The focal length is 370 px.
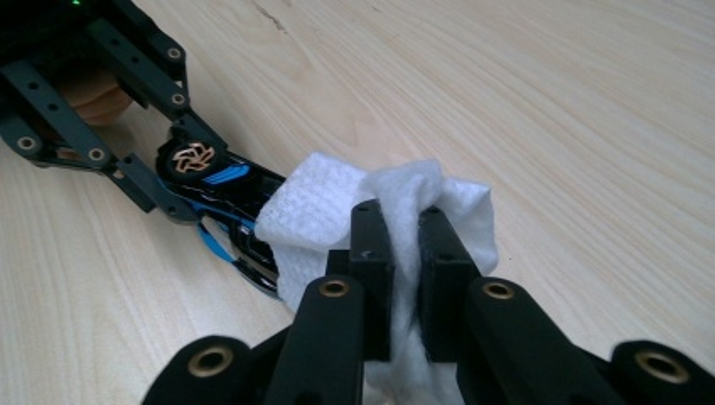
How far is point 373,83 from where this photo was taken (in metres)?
0.27

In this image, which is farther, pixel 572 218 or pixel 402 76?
pixel 402 76

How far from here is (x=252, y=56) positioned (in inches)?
11.45

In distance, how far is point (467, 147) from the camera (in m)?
0.23

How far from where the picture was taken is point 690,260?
185mm

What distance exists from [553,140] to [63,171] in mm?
312

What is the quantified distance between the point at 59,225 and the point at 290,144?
0.14 meters

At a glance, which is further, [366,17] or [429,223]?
[366,17]

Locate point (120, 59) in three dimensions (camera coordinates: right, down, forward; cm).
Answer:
(-10.1, -6.1, 15.6)

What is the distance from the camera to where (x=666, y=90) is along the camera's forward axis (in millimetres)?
254

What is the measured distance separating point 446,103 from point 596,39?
0.15 m

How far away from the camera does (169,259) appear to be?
0.20 metres

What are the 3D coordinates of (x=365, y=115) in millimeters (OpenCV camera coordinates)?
(5, -59, 250)

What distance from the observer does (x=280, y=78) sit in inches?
10.82

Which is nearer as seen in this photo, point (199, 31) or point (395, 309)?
point (395, 309)

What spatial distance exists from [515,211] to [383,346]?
6.14 inches

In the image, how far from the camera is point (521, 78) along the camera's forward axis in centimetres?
26.5
